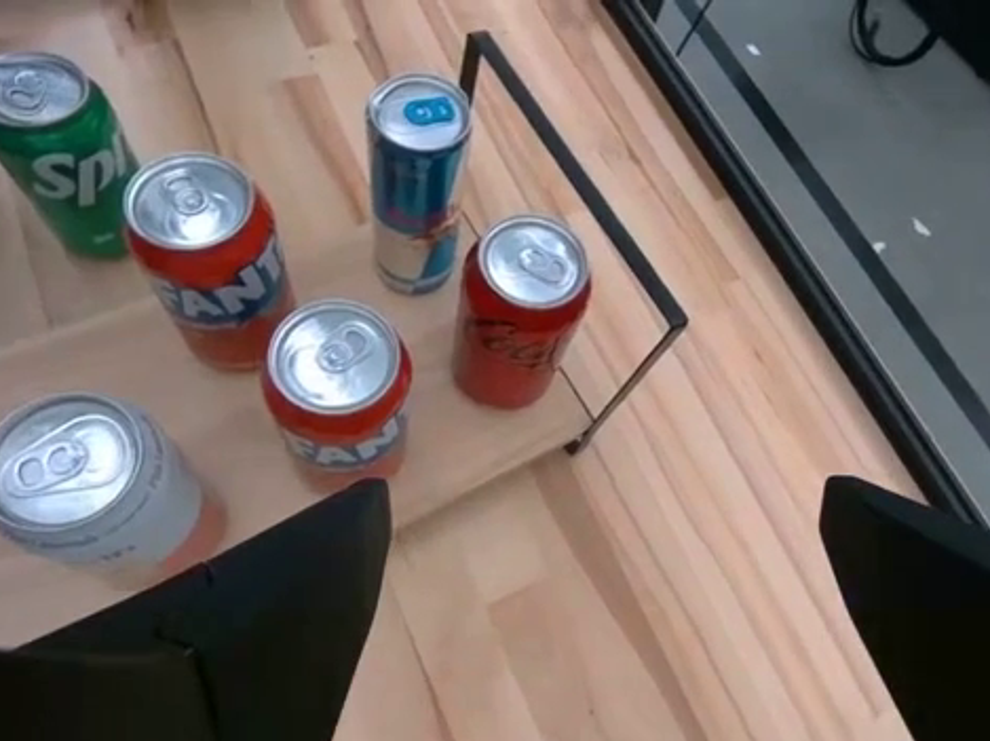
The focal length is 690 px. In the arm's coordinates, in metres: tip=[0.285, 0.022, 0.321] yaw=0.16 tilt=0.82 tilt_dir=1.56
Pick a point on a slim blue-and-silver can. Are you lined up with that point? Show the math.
Slim blue-and-silver can: at (416, 104)
Going straight down, the gripper lands at: (464, 650)
Error right in the image ≈ -0.051 m
Error up in the image ≈ 0.245 m
Image right, in the arm's axes = (cos(yaw), sin(yaw)) = (cos(0.16), sin(0.16)) = (0.987, 0.159)
Image up, in the arm's axes = (-sin(yaw), cos(yaw)) = (-0.159, 0.987)
Move = error right · image right + error up · image up = -0.051 · (0.987, 0.159) + 0.245 · (-0.159, 0.987) = (-0.089, 0.234) m
New position = tip + move = (0.285, 0.022) + (-0.089, 0.234) = (0.196, 0.256) m
Length of the move = √((-0.089)² + 0.234²) = 0.250 m
Lined up (within 0.02 m)? 0.250 ≥ 0.02, so no
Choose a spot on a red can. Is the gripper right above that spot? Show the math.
Red can: at (524, 271)
Going straight down, the gripper lands at: (464, 650)
Error right in the image ≈ 0.009 m
Error up in the image ≈ 0.160 m
Image right, in the arm's axes = (cos(yaw), sin(yaw)) = (cos(0.16), sin(0.16)) = (0.987, 0.159)
Image up, in the arm's axes = (-sin(yaw), cos(yaw)) = (-0.159, 0.987)
Move = error right · image right + error up · image up = 0.009 · (0.987, 0.159) + 0.160 · (-0.159, 0.987) = (-0.017, 0.159) m
New position = tip + move = (0.285, 0.022) + (-0.017, 0.159) = (0.268, 0.181) m
Length of the move = √((-0.017)² + 0.159²) = 0.160 m
Lined up (within 0.02 m)? 0.160 ≥ 0.02, so no
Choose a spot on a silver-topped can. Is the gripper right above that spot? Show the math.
Silver-topped can: at (336, 376)
Going straight down, the gripper lands at: (464, 650)
Error right in the image ≈ -0.072 m
Error up in the image ≈ 0.097 m
Image right, in the arm's axes = (cos(yaw), sin(yaw)) = (cos(0.16), sin(0.16)) = (0.987, 0.159)
Image up, in the arm's axes = (-sin(yaw), cos(yaw)) = (-0.159, 0.987)
Move = error right · image right + error up · image up = -0.072 · (0.987, 0.159) + 0.097 · (-0.159, 0.987) = (-0.086, 0.084) m
New position = tip + move = (0.285, 0.022) + (-0.086, 0.084) = (0.199, 0.106) m
Length of the move = √((-0.086)² + 0.084²) = 0.120 m
Lined up (within 0.02 m)? 0.120 ≥ 0.02, so no
